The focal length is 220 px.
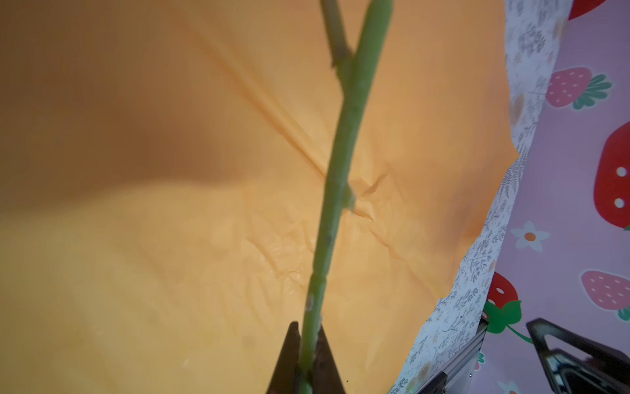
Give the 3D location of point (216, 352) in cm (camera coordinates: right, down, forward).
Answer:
(-6.5, 9.9, 16.0)

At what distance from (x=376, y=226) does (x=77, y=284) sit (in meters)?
0.220

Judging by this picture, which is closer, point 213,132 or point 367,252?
point 213,132

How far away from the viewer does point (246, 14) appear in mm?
118

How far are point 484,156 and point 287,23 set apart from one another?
33.6 centimetres

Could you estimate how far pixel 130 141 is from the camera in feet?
0.347

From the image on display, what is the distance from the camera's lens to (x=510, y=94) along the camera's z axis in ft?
1.048

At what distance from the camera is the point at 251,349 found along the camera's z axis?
177 millimetres

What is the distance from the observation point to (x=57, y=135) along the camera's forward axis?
3.64 inches

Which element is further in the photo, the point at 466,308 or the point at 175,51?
the point at 466,308

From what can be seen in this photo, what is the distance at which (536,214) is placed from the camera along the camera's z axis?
468 mm

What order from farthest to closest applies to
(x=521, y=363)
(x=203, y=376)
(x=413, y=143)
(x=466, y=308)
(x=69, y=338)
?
(x=521, y=363)
(x=466, y=308)
(x=413, y=143)
(x=203, y=376)
(x=69, y=338)

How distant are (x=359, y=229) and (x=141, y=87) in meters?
0.184

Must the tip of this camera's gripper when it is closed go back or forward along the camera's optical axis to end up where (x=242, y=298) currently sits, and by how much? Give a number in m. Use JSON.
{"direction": "forward", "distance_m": 0.067}

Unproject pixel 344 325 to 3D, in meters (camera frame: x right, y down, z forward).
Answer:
(0.042, 0.120, 0.238)

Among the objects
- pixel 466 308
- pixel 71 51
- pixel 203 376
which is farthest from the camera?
pixel 466 308

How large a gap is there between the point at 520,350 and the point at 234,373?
2.272ft

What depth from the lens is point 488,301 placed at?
1.850ft

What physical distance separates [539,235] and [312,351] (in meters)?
0.635

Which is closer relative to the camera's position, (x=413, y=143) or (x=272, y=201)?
(x=272, y=201)

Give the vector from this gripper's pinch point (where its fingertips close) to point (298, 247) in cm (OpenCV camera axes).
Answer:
(-0.5, -2.0, 8.3)

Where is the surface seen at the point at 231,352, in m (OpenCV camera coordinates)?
(-0.056, 0.104, 0.167)

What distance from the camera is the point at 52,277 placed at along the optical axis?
0.337 feet

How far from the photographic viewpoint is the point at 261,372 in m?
0.189

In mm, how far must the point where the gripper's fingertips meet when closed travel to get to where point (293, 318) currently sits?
108

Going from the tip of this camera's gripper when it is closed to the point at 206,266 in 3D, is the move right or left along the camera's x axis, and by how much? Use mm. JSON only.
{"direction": "left", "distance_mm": 62}

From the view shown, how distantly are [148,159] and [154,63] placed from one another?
4.2cm
